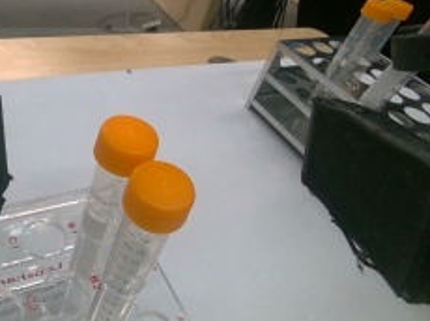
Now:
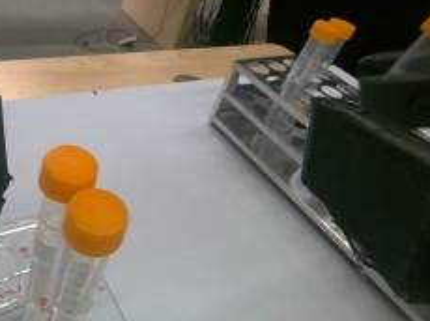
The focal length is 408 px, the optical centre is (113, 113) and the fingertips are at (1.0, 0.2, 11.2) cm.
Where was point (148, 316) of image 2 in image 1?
[203, 299]
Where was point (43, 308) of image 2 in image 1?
[94, 286]
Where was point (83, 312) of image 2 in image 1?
[135, 292]
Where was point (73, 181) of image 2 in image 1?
[134, 153]
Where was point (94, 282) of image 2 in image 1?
[151, 261]
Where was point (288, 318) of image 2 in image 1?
[335, 309]
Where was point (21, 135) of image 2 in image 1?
[56, 112]
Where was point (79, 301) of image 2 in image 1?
[133, 280]
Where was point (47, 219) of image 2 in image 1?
[100, 193]
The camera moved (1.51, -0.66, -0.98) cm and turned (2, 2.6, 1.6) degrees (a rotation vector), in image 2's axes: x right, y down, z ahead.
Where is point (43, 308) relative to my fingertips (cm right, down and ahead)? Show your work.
Match in image 1: (94, 286)
Lens distortion: small
Corrected for the turn = (94, 286) rotated by (-2, -2.6, -1.6) degrees = (80, 304)
Parallax in x = 80 - 43 = 37 px
Pixels from centre = 80 - 113 = -33 px
Depth = (focal length * move right - pixels from centre * move ahead) / parallax = (408 * 1.51 - (-33) * (-0.98)) / 37 = (616.08 - 32.34) / 37 = 583.74 / 37 = 15.8 cm
Right of the camera = (x - centre x) * depth / focal length = (43 - 113) * 15.8 / 408 = -2.7 cm
Down from the camera = (y - centre y) * depth / focal length = (308 - 113) * 15.8 / 408 = 7.6 cm
Offset = (right, down, depth) - fingertips = (-2.7, 7.6, 15.8) - (1.0, 0.2, 11.2) = (-3.7, 7.4, 4.6) cm
Is that point where the fingertips would close? no
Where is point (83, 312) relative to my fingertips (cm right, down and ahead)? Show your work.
Match in image 1: (135, 292)
Lens distortion: small
Corrected for the turn = (135, 292) rotated by (-2, -2.6, -1.6) degrees = (122, 308)
Parallax in x = 122 - 83 = 39 px
Pixels from centre = 122 - 113 = 9 px
Depth = (focal length * move right - pixels from centre * move ahead) / parallax = (408 * 1.51 - 9 * (-0.98)) / 39 = (616.08 - (-8.82)) / 39 = 624.9 / 39 = 16.0 cm
Right of the camera = (x - centre x) * depth / focal length = (83 - 113) * 16.0 / 408 = -1.2 cm
Down from the camera = (y - centre y) * depth / focal length = (312 - 113) * 16.0 / 408 = 7.8 cm
Offset = (right, down, depth) - fingertips = (-1.2, 7.8, 16.0) - (1.0, 0.2, 11.2) = (-2.2, 7.6, 4.8) cm
Is that point where the fingertips would close? no
